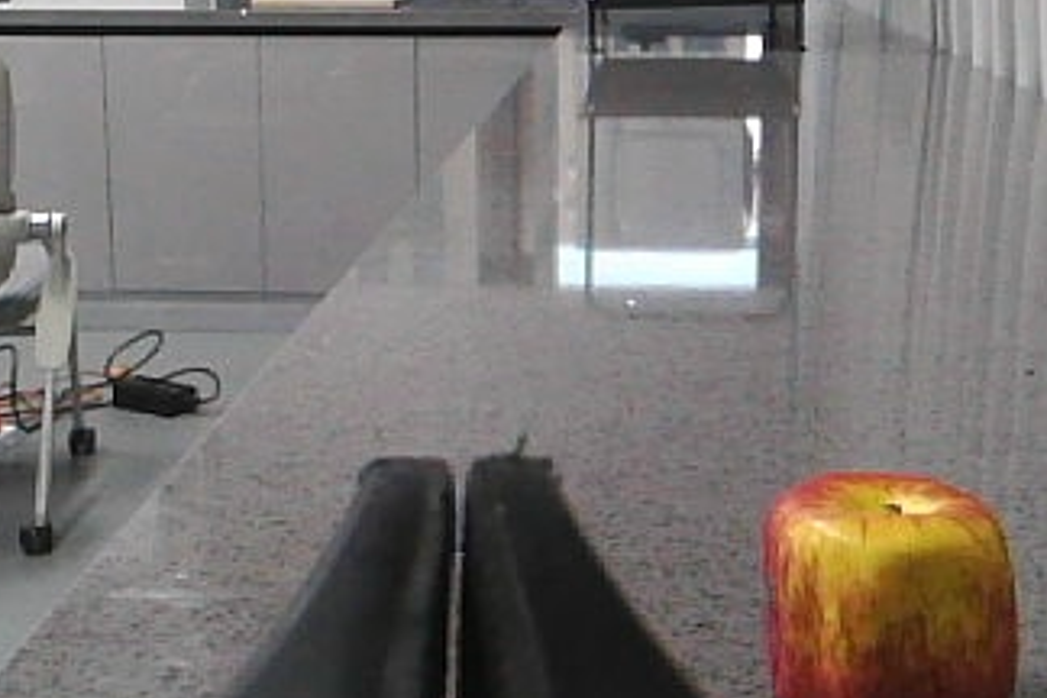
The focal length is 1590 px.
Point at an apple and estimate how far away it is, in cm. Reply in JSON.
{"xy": [893, 618], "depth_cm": 39.5}
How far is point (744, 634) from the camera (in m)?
0.490
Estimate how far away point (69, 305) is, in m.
2.741
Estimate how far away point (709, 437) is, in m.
0.681
